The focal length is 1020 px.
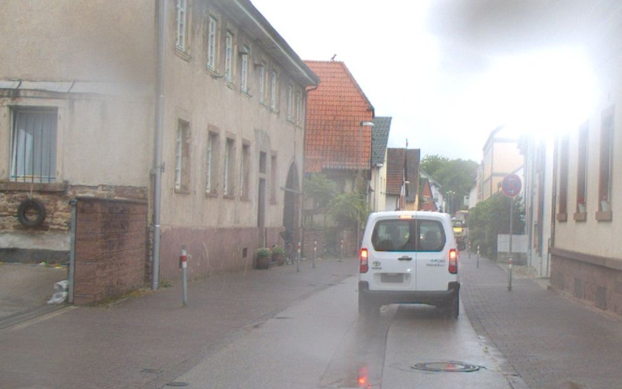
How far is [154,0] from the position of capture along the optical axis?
70.7 ft

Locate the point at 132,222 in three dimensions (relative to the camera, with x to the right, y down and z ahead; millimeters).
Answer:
(-3322, 504, 19526)

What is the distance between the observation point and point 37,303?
16.9 metres

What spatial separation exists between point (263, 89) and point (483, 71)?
985 cm

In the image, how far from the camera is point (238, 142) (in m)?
29.2

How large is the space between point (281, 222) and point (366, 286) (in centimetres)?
1991

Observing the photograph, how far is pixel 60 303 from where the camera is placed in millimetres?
17111

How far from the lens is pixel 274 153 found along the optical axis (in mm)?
35404

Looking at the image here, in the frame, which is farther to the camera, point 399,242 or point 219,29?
point 219,29

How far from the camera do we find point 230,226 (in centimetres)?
2837

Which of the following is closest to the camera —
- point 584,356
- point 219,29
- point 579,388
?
point 579,388

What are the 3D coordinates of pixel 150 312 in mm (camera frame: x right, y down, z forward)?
(-2531, 1783, 16460)

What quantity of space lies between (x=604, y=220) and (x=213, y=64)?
11.7 m

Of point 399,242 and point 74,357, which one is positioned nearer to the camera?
point 74,357

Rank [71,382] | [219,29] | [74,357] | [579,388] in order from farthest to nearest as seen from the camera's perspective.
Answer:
[219,29], [74,357], [579,388], [71,382]

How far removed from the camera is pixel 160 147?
21.3 m

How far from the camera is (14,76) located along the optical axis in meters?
21.9

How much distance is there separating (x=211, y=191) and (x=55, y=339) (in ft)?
47.1

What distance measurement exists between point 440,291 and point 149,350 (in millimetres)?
6575

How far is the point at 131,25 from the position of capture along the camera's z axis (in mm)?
21607

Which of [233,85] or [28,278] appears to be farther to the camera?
[233,85]

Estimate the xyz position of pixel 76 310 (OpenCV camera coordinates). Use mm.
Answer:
(-3711, 1771, 16642)

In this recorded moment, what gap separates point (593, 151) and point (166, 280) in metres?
9.41
